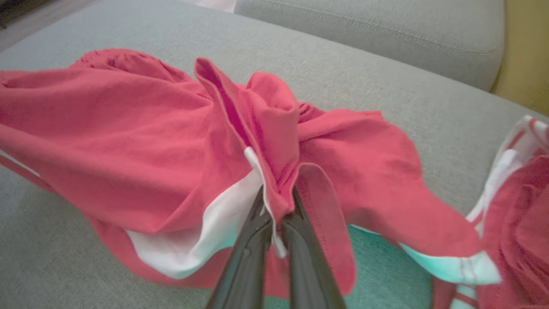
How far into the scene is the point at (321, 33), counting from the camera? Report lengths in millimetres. Roughly 407 millimetres.
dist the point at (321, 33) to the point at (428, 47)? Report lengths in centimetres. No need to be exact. Roughly 19 centimetres.
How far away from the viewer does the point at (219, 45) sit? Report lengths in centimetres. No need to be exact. Roughly 26 centimetres.
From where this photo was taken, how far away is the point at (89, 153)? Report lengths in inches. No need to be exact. Roughly 5 inches.
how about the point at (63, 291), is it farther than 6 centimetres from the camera Yes.
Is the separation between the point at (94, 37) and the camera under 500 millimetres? Yes.
